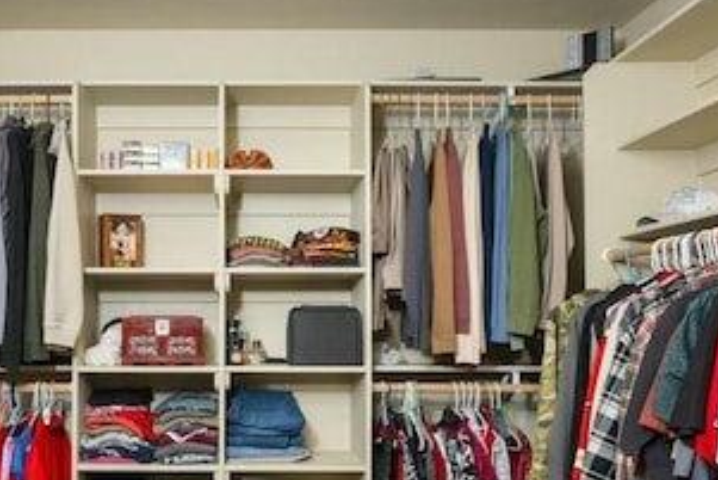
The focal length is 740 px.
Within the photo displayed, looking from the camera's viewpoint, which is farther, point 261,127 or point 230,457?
point 261,127

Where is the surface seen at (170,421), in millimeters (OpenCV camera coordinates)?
(-692, 667, 2588)

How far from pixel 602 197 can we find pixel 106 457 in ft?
6.42

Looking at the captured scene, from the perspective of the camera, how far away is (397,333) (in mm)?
2782

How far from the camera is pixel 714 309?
175 centimetres

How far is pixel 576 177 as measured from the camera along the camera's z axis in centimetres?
302

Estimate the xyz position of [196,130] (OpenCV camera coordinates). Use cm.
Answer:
(-67, -44, 304)

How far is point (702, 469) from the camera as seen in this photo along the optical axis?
5.55ft

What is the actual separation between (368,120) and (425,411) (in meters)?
1.14

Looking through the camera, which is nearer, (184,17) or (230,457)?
(230,457)

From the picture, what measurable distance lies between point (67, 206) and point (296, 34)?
1.26 m

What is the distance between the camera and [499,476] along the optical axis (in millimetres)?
2564

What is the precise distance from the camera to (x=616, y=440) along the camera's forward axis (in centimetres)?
196

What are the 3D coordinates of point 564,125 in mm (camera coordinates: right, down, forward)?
(794, -434, 3191)

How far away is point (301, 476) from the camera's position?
9.42 ft

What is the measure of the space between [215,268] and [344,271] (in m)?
0.49

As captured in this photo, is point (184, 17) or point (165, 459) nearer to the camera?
point (165, 459)

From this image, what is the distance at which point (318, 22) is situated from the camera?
313 centimetres

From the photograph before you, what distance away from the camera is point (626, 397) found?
195 cm

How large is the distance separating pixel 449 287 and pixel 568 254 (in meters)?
0.46

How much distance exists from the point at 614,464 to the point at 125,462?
156 centimetres
